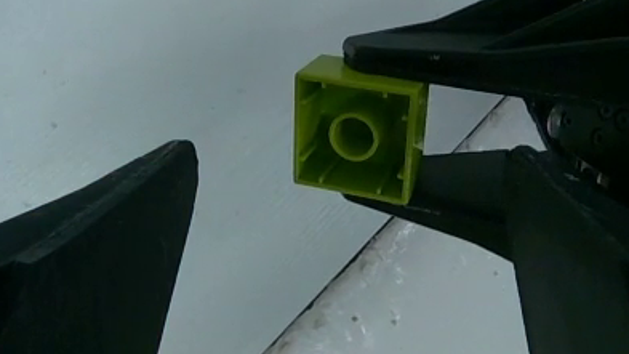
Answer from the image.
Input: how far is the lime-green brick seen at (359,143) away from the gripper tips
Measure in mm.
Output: 16
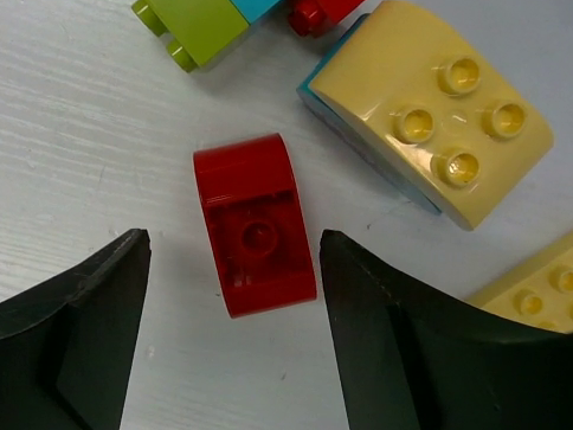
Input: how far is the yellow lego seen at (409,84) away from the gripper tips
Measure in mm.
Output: 70
